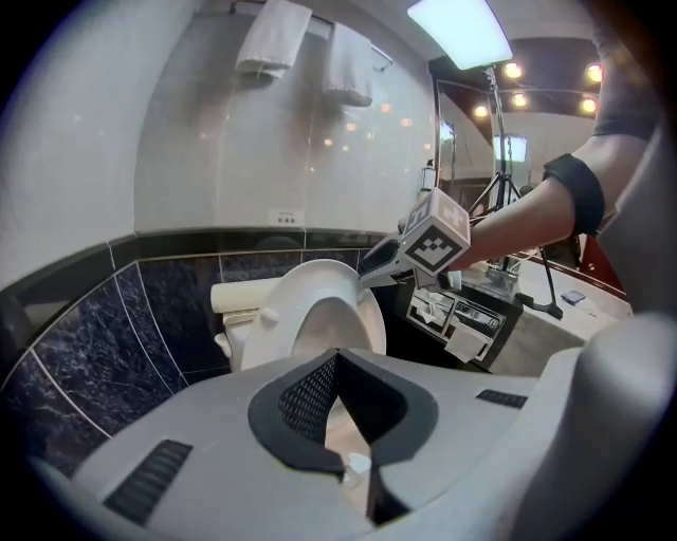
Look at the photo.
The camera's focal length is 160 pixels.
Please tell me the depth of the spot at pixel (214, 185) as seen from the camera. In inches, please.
11.9 inches
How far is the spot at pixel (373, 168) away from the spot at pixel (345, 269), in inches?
16.9 inches
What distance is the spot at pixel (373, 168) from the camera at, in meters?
0.522 meters
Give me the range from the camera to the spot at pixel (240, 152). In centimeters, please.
30.8 centimeters
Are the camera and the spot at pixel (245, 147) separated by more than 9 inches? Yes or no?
yes
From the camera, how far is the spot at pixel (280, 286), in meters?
0.276 meters
